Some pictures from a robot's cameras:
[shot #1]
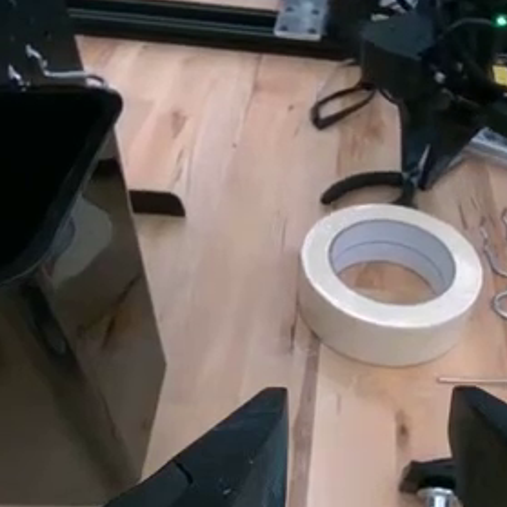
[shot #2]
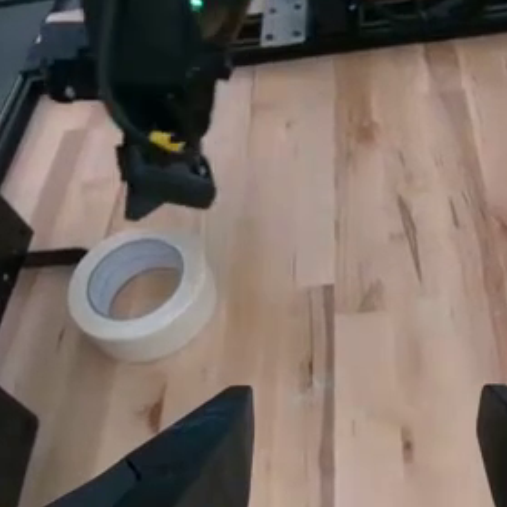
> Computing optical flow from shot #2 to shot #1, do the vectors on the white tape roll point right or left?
right
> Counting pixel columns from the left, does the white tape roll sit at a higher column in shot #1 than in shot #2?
yes
